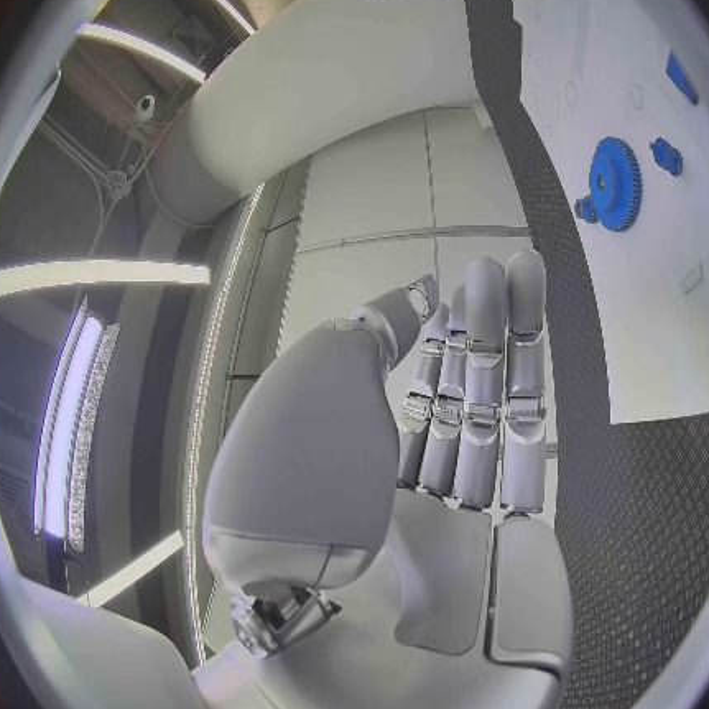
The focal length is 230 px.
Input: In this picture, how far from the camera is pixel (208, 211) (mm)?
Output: 1598
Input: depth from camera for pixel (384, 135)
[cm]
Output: 140.0
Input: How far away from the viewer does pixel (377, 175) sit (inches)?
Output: 53.3
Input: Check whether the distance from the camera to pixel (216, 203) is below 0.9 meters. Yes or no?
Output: No.
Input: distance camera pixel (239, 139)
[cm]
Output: 100.3
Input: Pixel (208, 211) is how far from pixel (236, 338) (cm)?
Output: 95.4
